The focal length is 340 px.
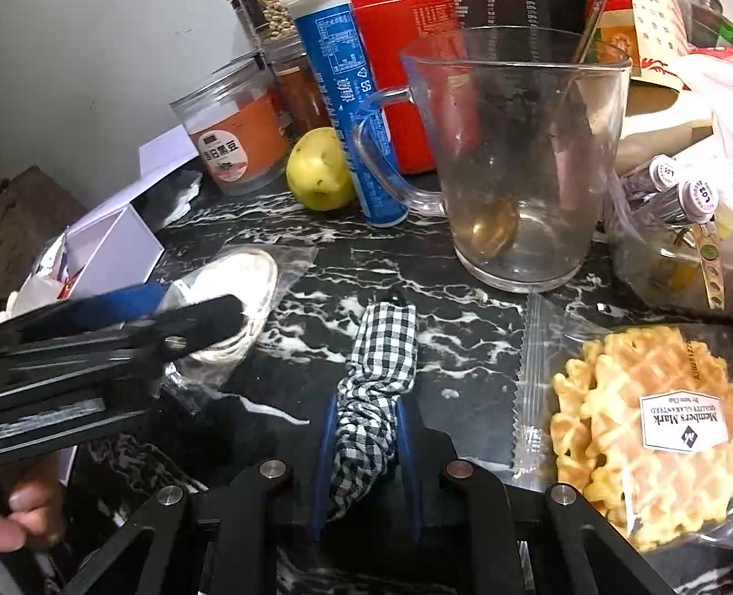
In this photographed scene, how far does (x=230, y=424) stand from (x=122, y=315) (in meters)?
0.088

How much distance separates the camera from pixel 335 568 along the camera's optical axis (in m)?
0.100

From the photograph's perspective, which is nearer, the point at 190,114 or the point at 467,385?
the point at 467,385

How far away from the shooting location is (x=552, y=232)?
124 millimetres

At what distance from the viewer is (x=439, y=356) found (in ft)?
0.482

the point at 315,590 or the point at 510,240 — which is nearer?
the point at 315,590

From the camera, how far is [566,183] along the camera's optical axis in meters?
0.102

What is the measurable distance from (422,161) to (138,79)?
1.885 feet

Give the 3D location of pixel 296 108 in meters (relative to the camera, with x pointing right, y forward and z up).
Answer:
(-0.060, 0.258, 0.162)

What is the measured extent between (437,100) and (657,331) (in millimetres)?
117

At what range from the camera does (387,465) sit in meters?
0.116

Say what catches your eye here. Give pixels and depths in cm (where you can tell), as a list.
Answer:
- blue tube [346, 111]: 15.0 cm
- waffle pack [647, 433]: 7.4 cm
- glass mug [519, 155]
- black-and-white checked fabric scrunchie [380, 361]: 13.8 cm

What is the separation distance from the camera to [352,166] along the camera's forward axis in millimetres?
178

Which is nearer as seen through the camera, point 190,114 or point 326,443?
point 326,443

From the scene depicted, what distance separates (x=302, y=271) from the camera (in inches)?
8.04

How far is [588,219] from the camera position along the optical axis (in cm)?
11.6

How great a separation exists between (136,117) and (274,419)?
67.4 cm

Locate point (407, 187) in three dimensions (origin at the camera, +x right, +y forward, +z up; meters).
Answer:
(0.021, 0.171, 0.057)
